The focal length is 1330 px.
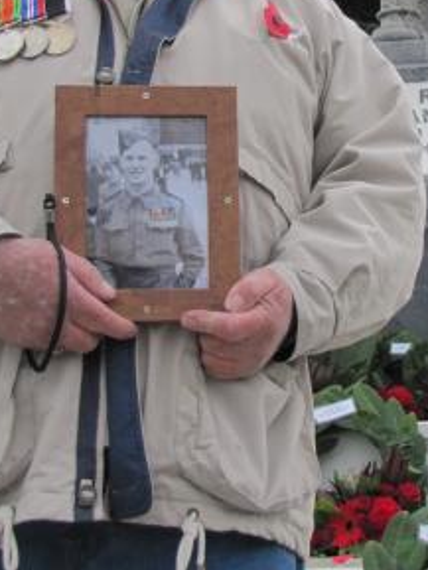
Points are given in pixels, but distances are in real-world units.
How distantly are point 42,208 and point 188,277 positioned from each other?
204 millimetres

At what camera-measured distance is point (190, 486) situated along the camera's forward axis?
4.96 feet

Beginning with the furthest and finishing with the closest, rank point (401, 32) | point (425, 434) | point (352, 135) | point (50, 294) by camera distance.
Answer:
point (401, 32), point (425, 434), point (352, 135), point (50, 294)

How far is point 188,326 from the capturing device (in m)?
1.51

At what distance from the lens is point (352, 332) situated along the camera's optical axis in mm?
1642

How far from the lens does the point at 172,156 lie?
158 cm

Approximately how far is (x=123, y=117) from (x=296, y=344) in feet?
1.11

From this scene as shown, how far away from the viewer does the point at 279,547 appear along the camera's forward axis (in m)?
1.58

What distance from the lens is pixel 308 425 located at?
168 centimetres

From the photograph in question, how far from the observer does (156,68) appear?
166 cm

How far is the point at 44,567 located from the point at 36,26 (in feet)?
2.17

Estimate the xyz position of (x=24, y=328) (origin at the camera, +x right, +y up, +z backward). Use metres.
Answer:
(-0.21, -0.05, -1.49)

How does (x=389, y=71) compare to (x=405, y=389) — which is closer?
(x=389, y=71)

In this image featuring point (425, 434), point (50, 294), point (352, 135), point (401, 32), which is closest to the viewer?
point (50, 294)

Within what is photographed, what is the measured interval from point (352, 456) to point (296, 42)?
9.98 ft

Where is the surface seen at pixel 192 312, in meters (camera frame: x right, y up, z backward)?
(-0.02, -0.03, -1.51)

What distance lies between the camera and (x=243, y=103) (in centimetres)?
167

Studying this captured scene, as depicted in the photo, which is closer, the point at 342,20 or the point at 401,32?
the point at 342,20

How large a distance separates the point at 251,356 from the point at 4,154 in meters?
0.39

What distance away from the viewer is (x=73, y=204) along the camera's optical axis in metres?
1.56

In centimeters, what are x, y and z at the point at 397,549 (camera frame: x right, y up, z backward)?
(45, -65, -336)

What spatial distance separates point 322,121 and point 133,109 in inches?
11.9

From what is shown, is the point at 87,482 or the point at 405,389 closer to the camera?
the point at 87,482
